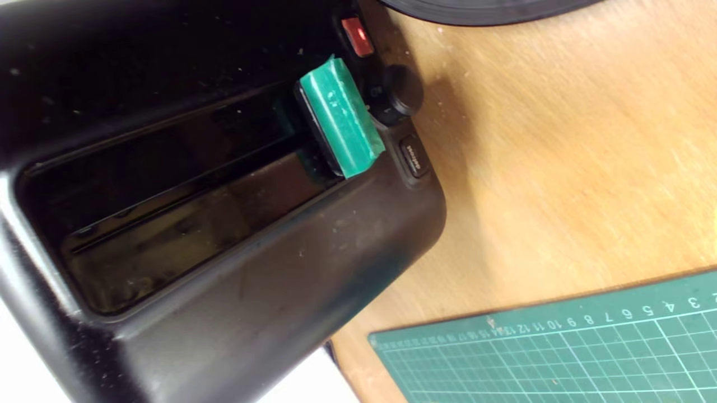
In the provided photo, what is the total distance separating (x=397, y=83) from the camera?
26.6 cm

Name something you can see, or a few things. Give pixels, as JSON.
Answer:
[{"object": "red button", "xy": [357, 36]}, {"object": "lever knob", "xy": [339, 121]}, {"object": "black dial", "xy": [399, 92]}, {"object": "toaster", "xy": [269, 268]}]
